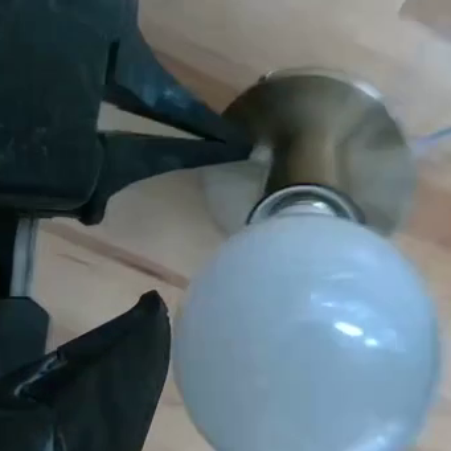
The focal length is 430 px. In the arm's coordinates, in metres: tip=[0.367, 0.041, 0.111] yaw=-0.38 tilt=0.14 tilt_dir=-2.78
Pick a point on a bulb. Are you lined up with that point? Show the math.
Bulb: at (308, 345)
Spot straight below the gripper: (315, 314)
Gap right in the picture ~ -0.001 m
Gap up in the picture ~ 0.007 m (measured parallel to the ground, though from here the point appears below the landing spot)
Picture right, in the arm's axes = (cos(yaw), sin(yaw)) = (cos(-0.38), sin(-0.38)) = (0.929, -0.371)
Picture up, in the arm's axes = (-sin(yaw), cos(yaw)) = (0.371, 0.929)
Move = gap right * picture right + gap up * picture up = -0.001 * (0.929, -0.371) + 0.007 * (0.371, 0.929) = (0.002, 0.007) m
Goal = tip + move = (0.367, 0.041) + (0.002, 0.007) = (0.369, 0.048) m
Distance to move = sqrt(0.002**2 + 0.007**2) = 0.007 m
Lined up (within 0.02 m)? 0.007 < 0.02, so yes
